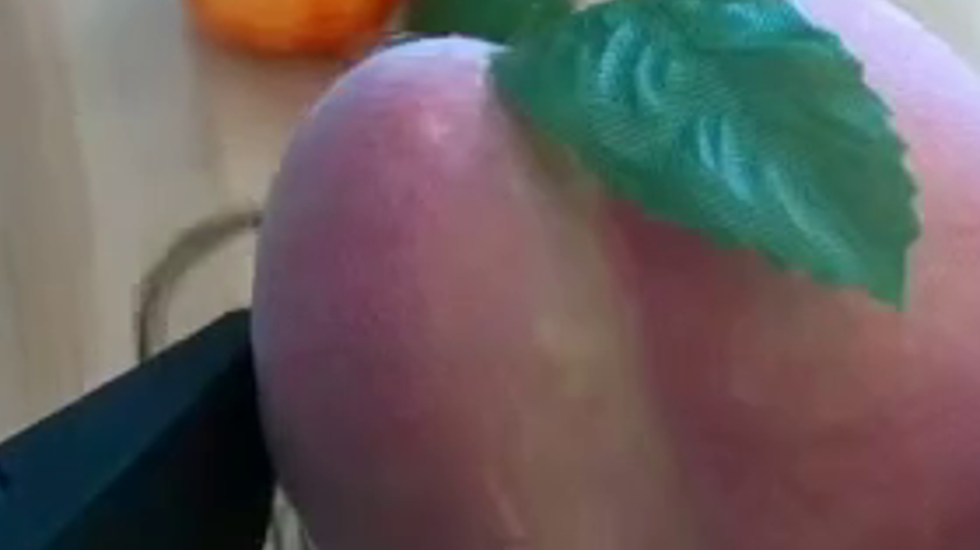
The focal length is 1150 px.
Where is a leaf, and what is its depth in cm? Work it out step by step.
Pixel: (733, 113)
Edges: (539, 25), (919, 186)
Apparent span = √((919 - 539)² + (186 - 25)²) = 413 px
Real span ≈ 3.2 cm
Depth = focal length × real span / apparent span = 1150 × 3.2 / 413 = 8.9 cm
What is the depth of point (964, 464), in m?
0.080
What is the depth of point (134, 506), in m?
0.076
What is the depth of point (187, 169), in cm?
36.8
